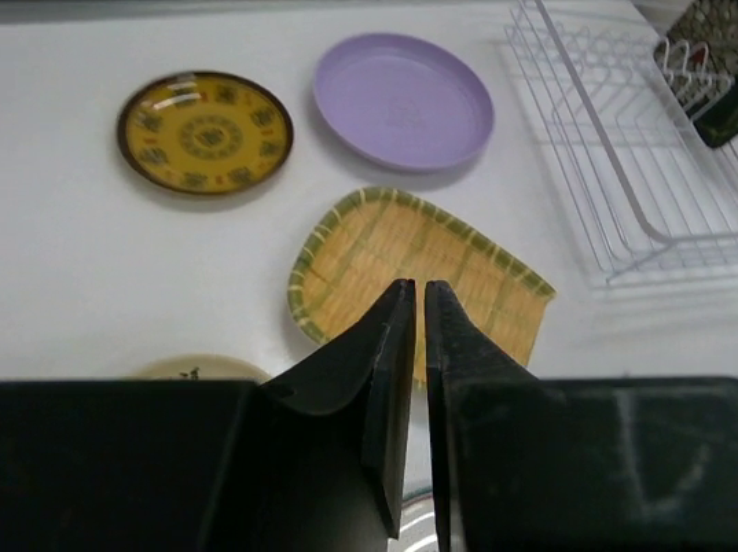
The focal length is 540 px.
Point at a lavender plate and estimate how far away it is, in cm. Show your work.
Position in the image: (400, 99)
Edge pixels: (320, 61), (485, 143)
Size in pixels = sqrt((485 - 320)^2 + (143 - 61)^2) = 184 px
Physical size: about 19.5 cm
Distance from the camera = focal length * physical size / size in pixels = 540 * 19.5 / 184 = 57.2 cm
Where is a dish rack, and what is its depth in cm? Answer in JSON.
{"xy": [669, 208], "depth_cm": 63.1}
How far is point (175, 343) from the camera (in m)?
0.39
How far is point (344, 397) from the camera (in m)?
0.07
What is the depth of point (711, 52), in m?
0.67
